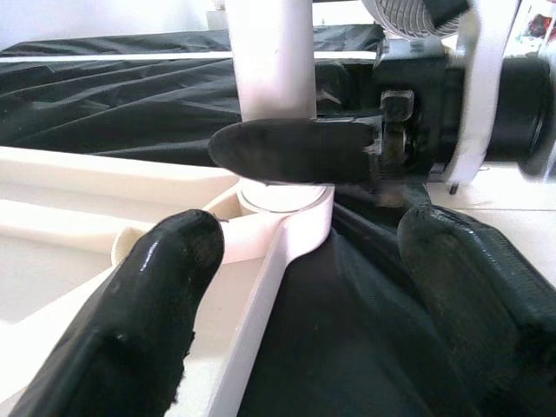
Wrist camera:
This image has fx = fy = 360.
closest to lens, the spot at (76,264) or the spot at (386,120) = The spot at (386,120).
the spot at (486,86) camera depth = 11.5 centimeters.
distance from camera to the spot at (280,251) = 19.9 centimeters.
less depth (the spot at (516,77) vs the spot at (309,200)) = The spot at (516,77).
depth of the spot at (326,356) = 17.5 centimeters.
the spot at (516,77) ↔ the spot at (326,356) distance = 14.4 centimeters.
